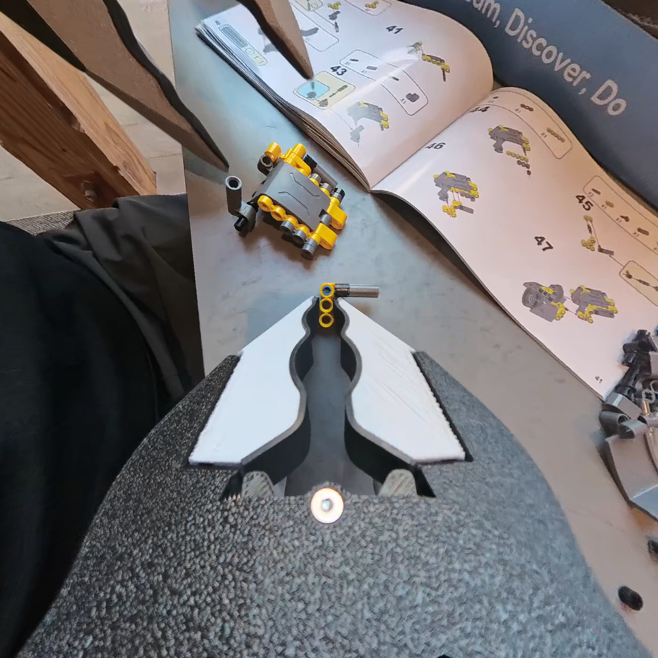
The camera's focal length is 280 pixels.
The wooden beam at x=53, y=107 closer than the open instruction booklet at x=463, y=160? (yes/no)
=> no
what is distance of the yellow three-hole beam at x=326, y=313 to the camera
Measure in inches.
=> 5.7 inches.
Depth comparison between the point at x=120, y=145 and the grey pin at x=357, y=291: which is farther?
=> the point at x=120, y=145
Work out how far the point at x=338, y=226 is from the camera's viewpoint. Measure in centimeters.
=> Somewhere near 16.8 centimeters.
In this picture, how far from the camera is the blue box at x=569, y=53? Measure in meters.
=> It's about 0.168 meters away.
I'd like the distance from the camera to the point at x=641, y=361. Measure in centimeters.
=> Its depth is about 15.2 centimeters.
